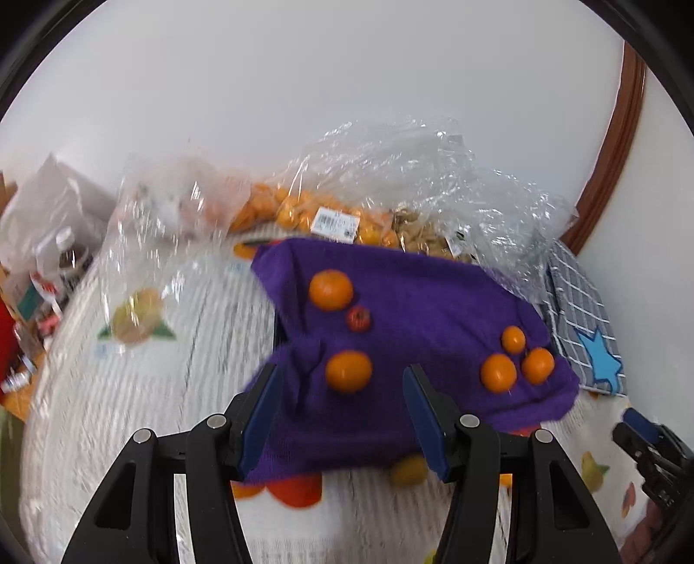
**From this photo, how wide is the large orange at (331,290)? Report lengths in cm.**
It measures about 4.2 centimeters.

**farther from camera: the purple towel at (439,314) or the large orange at (331,290)?**
It would be the purple towel.

**Compute the depth of the small red fruit at (358,318) in camera coordinates. Report lengths in cm.**
23.8 centimeters, roughly.

**From the camera, how far is the white barcode price label at (331,224)? Report lengths in cm.**
Roughly 33.6 centimeters from the viewpoint.

**Can you estimate how far the small red fruit at (358,318) is from the large orange at (331,290)? Report lengths in cm.**
The distance is about 3.5 centimeters.

